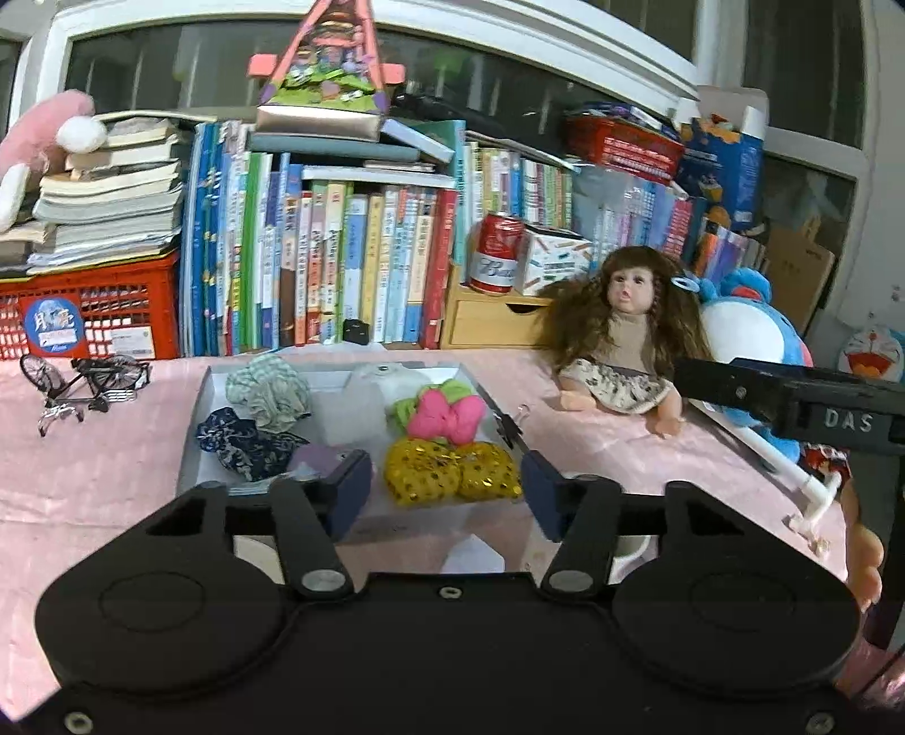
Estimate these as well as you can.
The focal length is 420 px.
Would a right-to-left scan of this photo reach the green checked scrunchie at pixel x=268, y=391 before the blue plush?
No
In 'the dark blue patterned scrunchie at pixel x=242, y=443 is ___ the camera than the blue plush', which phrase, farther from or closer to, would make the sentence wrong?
Farther from
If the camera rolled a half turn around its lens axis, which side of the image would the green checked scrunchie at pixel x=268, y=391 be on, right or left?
Right
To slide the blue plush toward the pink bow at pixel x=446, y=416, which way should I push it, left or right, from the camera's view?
Left
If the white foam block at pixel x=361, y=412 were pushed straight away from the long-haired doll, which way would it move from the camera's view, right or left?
Left
